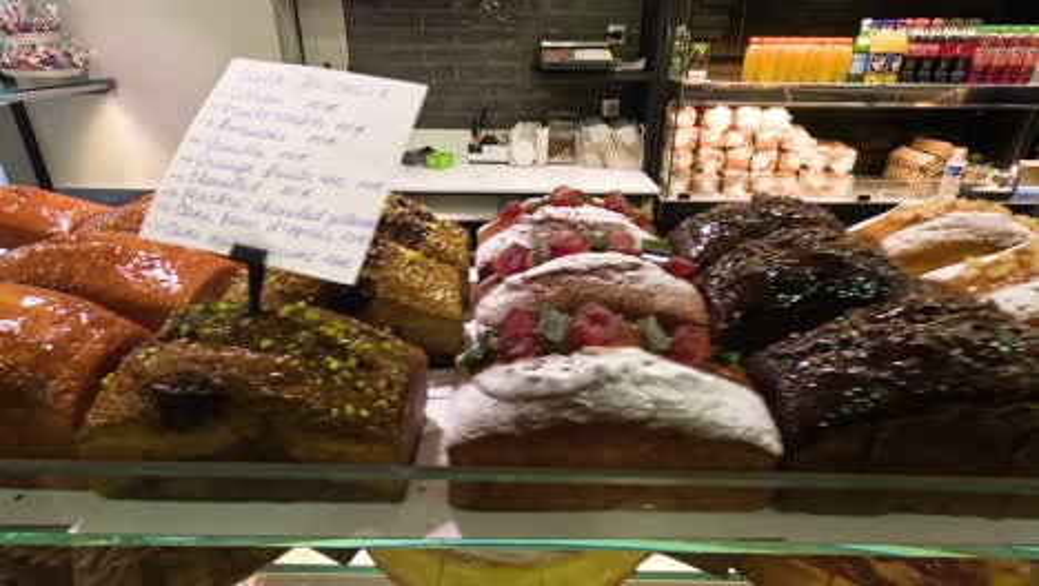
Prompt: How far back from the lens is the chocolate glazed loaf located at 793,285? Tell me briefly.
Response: Depth: 0.545 metres.

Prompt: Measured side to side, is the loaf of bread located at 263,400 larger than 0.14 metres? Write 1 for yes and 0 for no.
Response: 0

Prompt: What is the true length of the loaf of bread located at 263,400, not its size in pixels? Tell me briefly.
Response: Maybe 0.198 metres.

